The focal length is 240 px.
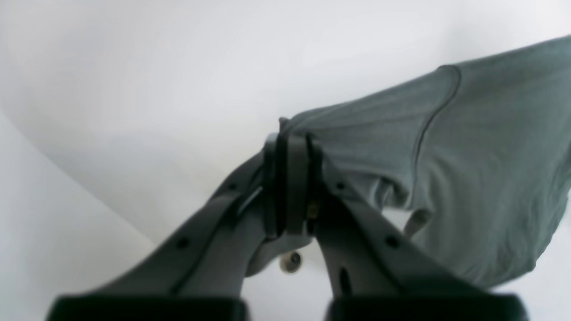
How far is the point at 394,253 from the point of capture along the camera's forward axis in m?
0.060

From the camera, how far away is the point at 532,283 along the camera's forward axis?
1.539ft

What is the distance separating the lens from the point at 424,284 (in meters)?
0.052

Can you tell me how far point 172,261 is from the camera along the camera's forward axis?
57mm

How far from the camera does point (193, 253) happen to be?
6.0 cm

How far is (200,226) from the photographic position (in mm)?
68

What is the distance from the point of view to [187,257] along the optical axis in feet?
0.192

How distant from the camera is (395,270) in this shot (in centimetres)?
5.5
